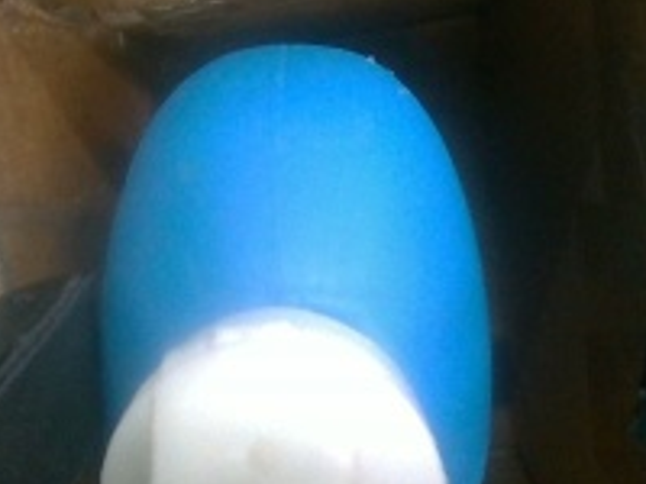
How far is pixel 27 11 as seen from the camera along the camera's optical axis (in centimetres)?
10.9

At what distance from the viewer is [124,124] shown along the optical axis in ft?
0.474

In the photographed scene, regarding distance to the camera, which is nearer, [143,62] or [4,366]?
[4,366]

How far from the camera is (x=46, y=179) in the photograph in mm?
106

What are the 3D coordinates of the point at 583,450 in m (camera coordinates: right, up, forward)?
(0.061, -0.049, 0.165)

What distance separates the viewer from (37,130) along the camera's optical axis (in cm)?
10.6

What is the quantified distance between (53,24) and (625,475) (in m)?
0.136

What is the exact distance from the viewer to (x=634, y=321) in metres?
0.117

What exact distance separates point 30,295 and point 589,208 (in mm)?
112

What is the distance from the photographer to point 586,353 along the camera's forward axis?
0.157 meters

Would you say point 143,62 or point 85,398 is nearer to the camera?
point 85,398

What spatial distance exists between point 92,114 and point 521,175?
118 mm

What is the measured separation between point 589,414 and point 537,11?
9.5 centimetres

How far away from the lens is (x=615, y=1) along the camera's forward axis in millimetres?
124

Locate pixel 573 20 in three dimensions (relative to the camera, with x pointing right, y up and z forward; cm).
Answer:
(5.1, 4.5, 14.5)

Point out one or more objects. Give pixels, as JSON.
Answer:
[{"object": "blue bottle", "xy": [302, 279]}]

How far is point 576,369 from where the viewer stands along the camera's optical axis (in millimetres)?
164
